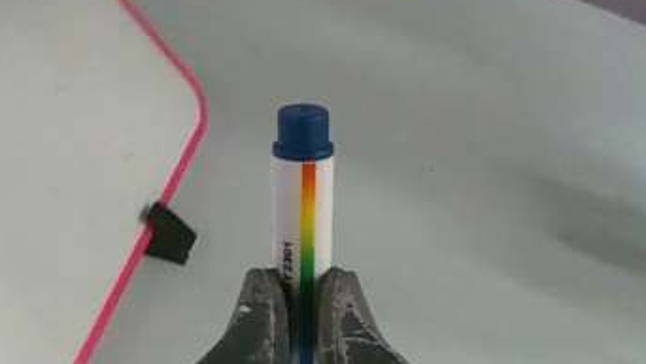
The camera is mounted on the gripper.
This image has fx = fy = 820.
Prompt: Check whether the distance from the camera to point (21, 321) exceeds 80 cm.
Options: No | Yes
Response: No

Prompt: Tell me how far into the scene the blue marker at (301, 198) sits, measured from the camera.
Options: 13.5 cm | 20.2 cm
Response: 13.5 cm

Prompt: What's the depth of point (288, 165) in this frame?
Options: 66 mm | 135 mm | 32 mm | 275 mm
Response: 135 mm

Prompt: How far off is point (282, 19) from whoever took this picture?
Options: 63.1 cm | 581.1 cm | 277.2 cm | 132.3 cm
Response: 63.1 cm

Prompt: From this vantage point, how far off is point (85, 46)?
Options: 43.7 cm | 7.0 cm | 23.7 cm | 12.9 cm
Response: 43.7 cm

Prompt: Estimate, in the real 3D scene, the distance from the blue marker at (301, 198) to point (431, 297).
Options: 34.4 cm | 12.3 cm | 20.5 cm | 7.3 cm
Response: 34.4 cm

